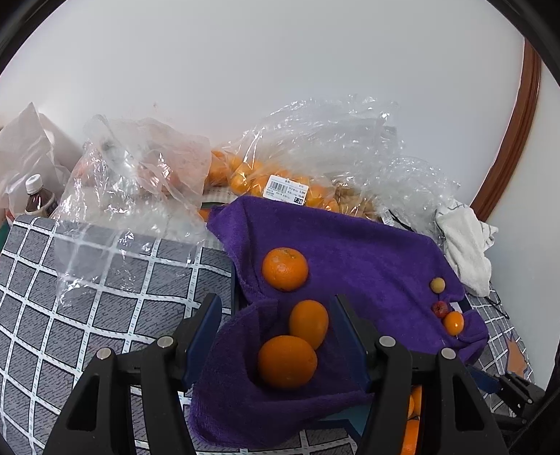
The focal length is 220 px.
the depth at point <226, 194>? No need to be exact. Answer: 31 cm or so.
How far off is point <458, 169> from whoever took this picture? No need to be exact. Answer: 44 cm, roughly.
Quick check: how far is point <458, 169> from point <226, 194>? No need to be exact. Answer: Roughly 58 cm in a straight line.
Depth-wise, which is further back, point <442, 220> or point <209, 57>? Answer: I'd go with point <442, 220>.
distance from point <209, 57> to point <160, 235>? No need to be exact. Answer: approx 29 cm
